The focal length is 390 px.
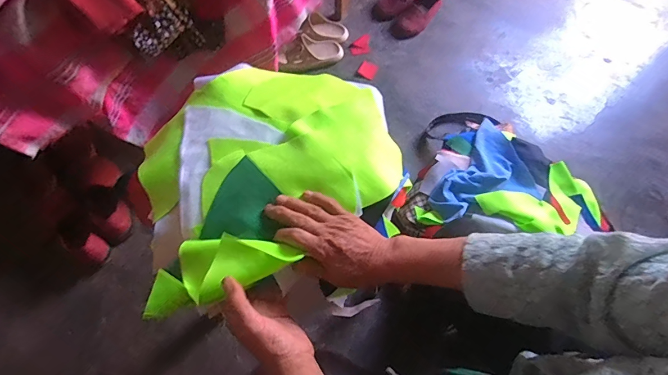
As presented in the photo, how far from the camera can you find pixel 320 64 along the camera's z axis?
1183 mm

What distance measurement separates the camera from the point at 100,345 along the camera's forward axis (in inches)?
32.52

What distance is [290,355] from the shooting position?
0.389m

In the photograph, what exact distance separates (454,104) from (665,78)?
811 millimetres

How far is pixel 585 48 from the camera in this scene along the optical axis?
135.1 cm

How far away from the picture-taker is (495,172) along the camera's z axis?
0.953 meters

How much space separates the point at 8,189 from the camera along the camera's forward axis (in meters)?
0.873

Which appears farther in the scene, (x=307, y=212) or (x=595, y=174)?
(x=595, y=174)

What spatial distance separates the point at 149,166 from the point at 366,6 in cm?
115.2

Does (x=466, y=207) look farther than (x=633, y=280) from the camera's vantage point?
Yes

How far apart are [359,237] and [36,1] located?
52.6 cm

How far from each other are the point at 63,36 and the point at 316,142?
1.308 feet

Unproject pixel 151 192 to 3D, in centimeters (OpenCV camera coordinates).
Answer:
(-22.7, 0.6, 48.8)

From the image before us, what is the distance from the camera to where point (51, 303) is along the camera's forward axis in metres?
0.837

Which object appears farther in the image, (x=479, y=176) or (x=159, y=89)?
(x=479, y=176)

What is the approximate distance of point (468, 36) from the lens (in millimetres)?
1352

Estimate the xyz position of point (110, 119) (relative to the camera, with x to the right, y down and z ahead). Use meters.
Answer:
(-0.399, -0.122, 0.698)

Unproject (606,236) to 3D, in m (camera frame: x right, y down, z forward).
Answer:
(0.251, 0.045, 0.355)

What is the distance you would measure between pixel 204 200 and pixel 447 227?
1.997 feet

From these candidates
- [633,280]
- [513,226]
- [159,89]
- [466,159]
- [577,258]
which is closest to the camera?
[633,280]

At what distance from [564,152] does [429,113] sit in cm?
39.6

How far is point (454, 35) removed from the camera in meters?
1.341

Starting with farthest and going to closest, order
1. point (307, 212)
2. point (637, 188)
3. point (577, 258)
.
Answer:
1. point (637, 188)
2. point (307, 212)
3. point (577, 258)
